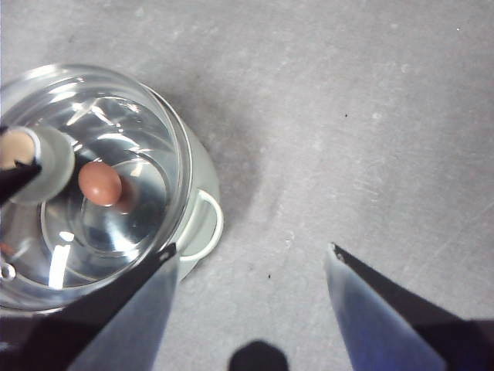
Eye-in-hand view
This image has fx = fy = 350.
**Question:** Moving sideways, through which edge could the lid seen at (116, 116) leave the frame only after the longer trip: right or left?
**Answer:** Right.

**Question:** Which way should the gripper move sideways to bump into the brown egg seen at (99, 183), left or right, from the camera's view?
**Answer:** Left.

